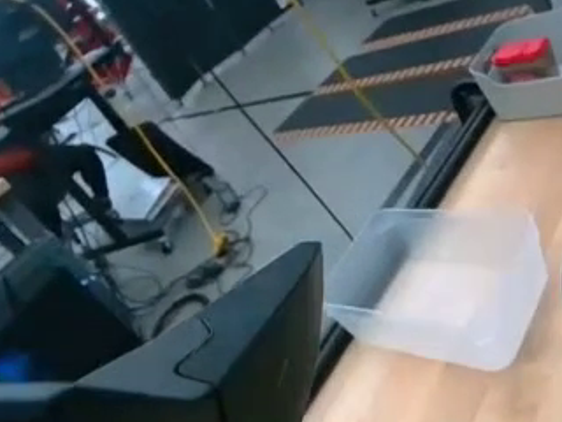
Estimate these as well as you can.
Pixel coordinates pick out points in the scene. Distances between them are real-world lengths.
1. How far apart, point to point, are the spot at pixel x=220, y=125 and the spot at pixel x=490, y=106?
Straight-line distance, the spot at pixel x=220, y=125 to the spot at pixel x=490, y=106: 384.5 cm.
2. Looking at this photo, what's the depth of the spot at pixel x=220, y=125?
The spot at pixel x=220, y=125 appears at a camera distance of 446.4 cm.
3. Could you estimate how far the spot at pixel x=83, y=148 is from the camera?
The spot at pixel x=83, y=148 sits 354.2 cm from the camera.
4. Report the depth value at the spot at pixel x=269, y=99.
Along the camera's viewing axis, the spot at pixel x=269, y=99 is 433.9 cm out.
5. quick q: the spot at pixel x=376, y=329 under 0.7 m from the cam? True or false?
true
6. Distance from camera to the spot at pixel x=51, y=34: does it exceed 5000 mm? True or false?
false
